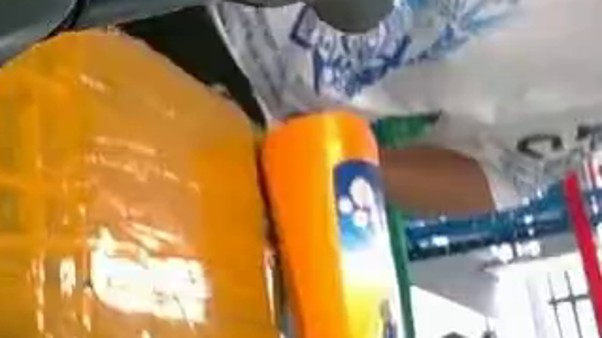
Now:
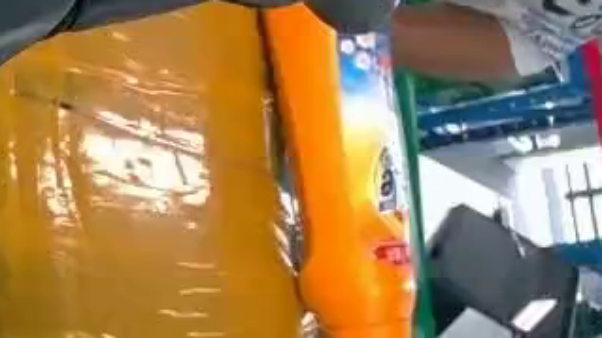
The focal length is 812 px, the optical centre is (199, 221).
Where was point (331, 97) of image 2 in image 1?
[330, 251]
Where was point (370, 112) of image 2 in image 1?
[369, 268]
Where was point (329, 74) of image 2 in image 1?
[328, 229]
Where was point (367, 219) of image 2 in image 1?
out of view
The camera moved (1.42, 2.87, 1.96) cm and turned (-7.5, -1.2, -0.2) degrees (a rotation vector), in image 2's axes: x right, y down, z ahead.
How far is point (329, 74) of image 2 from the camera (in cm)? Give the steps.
Match in image 1: (328, 229)
Lens distortion: small
With the camera's turn undone = (328, 229) rotated by (7.5, 1.2, 0.2) degrees = (347, 123)
Parallax in y = 123 − 74 = 49 px
Pixels from centre = 123 − 221 = -98 px
Depth = (focal length × move down − pixels from centre × move ahead) ÷ parallax = (812 × 2.87 − (-98) × 1.96) ÷ 49 = (2330.44 − (-192.08)) ÷ 49 = 2522.52 ÷ 49 = 51.5 cm
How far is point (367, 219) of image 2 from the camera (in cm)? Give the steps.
Match in image 1: out of view, so can't triangulate
Depth by eye ≈ 49.7 cm
